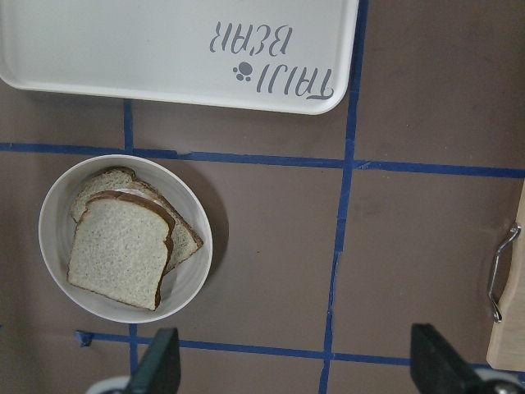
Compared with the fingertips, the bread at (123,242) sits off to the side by 16.7 cm left.
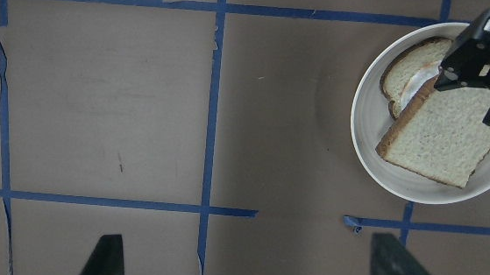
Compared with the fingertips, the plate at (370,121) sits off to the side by 16.4 cm right.
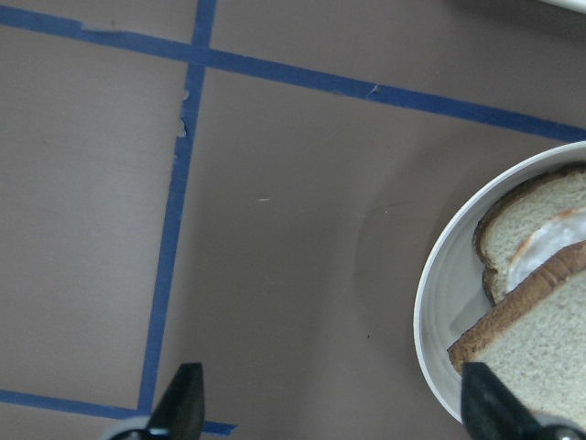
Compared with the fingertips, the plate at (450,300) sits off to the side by 8.5 cm right.
